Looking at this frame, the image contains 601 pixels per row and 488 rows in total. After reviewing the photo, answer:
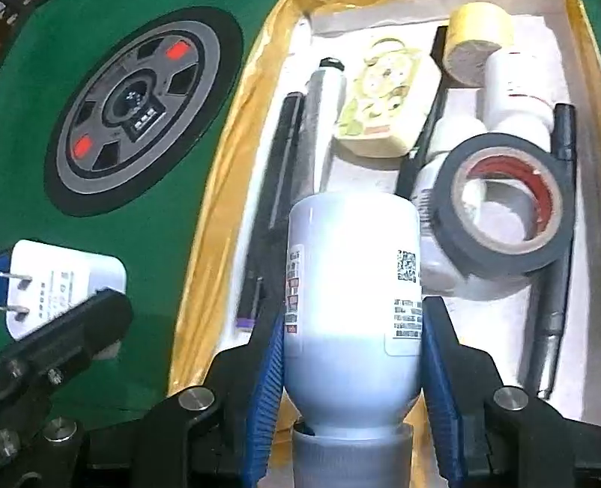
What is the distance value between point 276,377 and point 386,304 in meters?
0.030

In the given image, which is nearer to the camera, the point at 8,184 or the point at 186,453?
the point at 186,453

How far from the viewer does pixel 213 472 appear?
0.069 metres

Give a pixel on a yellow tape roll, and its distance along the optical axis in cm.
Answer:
[479, 43], 20.4 cm

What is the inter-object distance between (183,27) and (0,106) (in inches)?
13.45

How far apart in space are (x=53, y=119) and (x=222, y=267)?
33.4 centimetres

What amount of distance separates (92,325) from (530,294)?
0.564ft

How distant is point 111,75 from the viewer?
410 mm

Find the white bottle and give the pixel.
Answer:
(353, 290)

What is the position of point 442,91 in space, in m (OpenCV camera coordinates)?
(0.076, -0.082, 0.232)

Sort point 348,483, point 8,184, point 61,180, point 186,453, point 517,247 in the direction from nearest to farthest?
point 186,453 < point 348,483 < point 517,247 < point 61,180 < point 8,184

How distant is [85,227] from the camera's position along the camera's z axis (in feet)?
1.091

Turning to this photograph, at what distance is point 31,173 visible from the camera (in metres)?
0.408

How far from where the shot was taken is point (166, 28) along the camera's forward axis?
1.327 ft

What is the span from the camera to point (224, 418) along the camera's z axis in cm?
8.0

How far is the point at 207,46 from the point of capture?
36.0 centimetres

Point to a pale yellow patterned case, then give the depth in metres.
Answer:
[385,102], 0.222 metres

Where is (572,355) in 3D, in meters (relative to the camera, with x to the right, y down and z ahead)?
(0.112, 0.049, 0.166)

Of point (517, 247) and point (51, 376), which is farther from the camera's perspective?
point (517, 247)

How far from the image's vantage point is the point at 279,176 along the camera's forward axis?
0.824 feet
